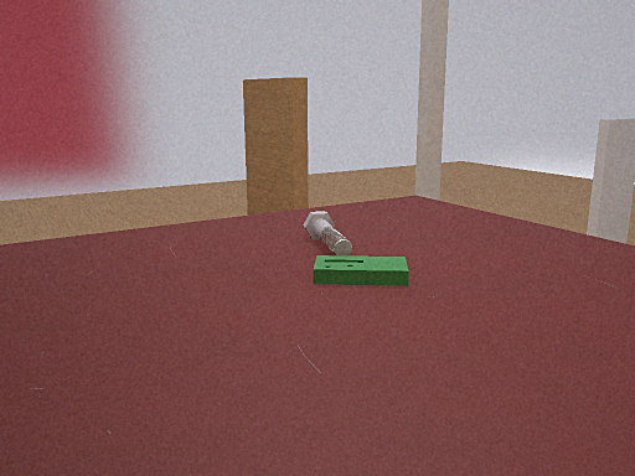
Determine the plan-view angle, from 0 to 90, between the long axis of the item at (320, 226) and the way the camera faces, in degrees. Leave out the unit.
13
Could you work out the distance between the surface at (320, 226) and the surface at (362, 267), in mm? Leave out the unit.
132
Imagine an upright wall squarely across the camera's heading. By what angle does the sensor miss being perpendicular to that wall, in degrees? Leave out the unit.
76
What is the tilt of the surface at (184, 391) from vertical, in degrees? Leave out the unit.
90
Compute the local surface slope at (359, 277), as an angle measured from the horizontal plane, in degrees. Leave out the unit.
89
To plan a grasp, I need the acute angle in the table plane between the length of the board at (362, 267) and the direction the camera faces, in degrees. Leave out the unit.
85
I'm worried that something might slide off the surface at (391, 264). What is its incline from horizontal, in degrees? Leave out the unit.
1
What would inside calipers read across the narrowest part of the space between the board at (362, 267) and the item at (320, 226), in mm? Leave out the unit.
17
